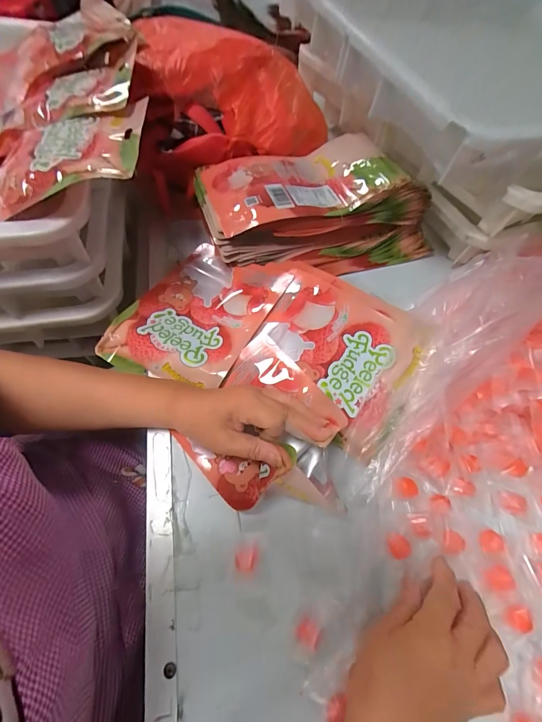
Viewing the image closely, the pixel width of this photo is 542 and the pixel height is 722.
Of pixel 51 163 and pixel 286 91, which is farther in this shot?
pixel 286 91

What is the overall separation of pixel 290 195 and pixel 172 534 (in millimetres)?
412

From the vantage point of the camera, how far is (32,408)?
0.31 m

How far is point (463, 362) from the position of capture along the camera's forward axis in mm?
331

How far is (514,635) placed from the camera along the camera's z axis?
0.29 meters

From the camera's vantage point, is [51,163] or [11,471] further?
[51,163]

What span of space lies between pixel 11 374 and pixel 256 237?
12.05 inches

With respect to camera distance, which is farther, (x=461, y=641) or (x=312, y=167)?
(x=312, y=167)

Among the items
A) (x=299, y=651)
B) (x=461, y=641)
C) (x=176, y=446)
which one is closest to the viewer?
(x=461, y=641)

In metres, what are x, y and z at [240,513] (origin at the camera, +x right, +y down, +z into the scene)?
(-0.030, 0.149, 0.329)

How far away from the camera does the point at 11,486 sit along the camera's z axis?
0.21m

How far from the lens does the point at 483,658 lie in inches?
9.63

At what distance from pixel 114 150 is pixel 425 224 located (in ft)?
1.34

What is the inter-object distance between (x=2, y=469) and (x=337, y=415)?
0.28 meters

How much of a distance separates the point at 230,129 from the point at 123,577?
1.848 feet

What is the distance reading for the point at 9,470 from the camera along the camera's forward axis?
0.22 meters

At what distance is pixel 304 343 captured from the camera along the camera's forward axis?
383mm

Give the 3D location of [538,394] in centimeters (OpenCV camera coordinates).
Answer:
(28.7, 3.6, 36.0)

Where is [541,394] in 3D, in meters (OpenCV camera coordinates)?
(0.289, 0.036, 0.359)

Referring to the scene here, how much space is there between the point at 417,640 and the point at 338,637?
0.219ft

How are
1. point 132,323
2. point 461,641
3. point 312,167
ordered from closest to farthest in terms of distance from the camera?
point 461,641
point 132,323
point 312,167

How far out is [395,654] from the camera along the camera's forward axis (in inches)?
9.58

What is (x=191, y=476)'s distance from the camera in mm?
346
